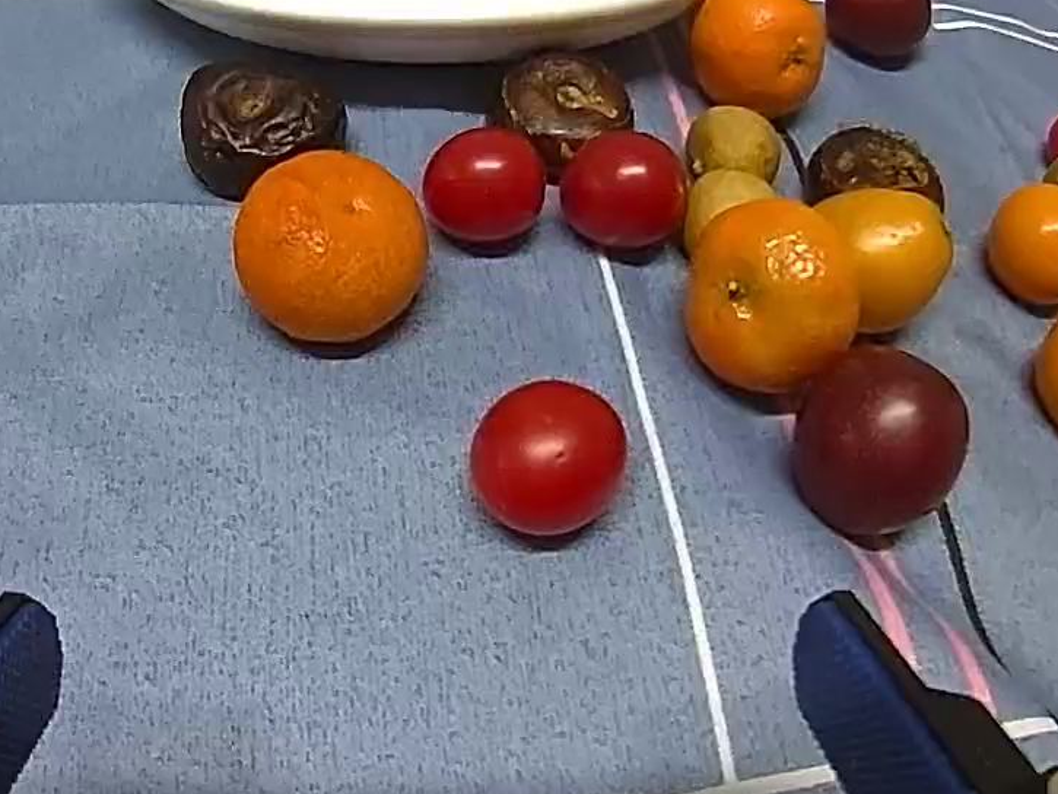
Scanning the image column by column from right to left, which do you reach first, the dark plum or the red tomato at (547, 454)? Format: JSON Answer: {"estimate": "the dark plum"}
In the picture, if the dark plum slid a little to the left, would the sideways gap between the dark plum and the red tomato at (547, 454) widen? Format: JSON Answer: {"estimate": "no"}
Viewed upside down, would the dark plum look lower in the photo than the mandarin at (769, 295)? Format: JSON Answer: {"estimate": "no"}
To spot the mandarin at (769, 295) near the beginning of an edge-to-edge sweep of the photo, should the sweep begin at the right or left edge? Format: JSON Answer: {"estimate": "right"}
